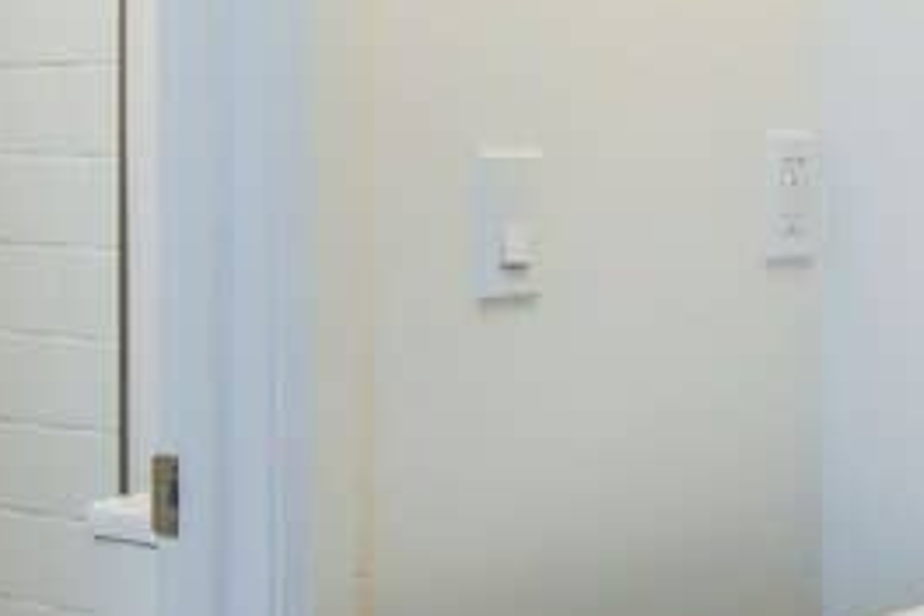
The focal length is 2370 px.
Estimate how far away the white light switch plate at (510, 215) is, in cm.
175.1
